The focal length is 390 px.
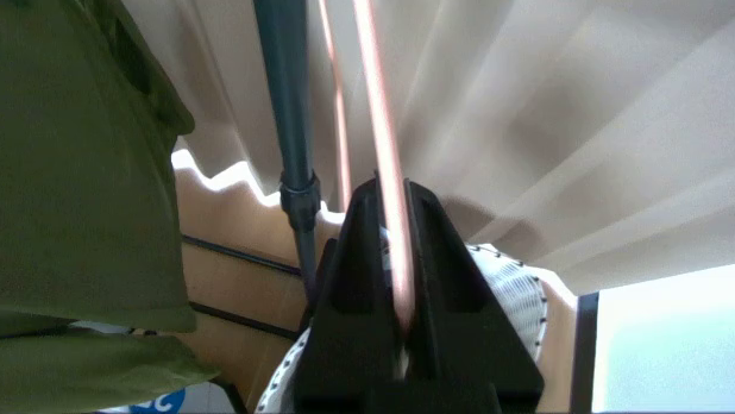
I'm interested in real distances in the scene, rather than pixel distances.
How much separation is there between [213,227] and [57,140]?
744 millimetres

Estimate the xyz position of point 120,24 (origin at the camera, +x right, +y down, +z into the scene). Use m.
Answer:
(-0.247, -0.183, 0.385)

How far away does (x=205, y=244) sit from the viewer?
1.010 m

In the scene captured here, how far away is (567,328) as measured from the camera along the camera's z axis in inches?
43.17

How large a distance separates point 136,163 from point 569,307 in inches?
44.85

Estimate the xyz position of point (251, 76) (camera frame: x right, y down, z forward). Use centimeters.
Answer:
(-16.8, -18.9, 56.3)

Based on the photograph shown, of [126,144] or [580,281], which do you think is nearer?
[126,144]

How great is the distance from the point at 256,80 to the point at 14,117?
33.8 cm

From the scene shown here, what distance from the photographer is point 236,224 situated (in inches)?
40.88

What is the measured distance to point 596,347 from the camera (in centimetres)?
100.9

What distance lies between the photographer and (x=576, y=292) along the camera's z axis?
111.5 centimetres

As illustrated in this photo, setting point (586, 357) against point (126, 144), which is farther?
point (586, 357)

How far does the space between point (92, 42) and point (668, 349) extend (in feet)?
3.614

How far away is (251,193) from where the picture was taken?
1.065 meters

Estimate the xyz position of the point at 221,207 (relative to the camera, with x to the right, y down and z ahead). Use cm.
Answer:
(-39.2, 0.2, 104.4)

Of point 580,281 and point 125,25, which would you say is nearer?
point 125,25

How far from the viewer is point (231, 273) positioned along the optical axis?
3.284 ft

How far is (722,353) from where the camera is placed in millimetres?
717

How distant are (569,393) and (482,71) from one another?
0.982m

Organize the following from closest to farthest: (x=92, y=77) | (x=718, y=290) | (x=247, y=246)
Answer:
(x=92, y=77) → (x=718, y=290) → (x=247, y=246)

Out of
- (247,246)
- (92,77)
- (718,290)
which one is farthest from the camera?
(247,246)

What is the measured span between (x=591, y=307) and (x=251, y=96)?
1.030 metres

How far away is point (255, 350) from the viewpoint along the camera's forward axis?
0.956 metres
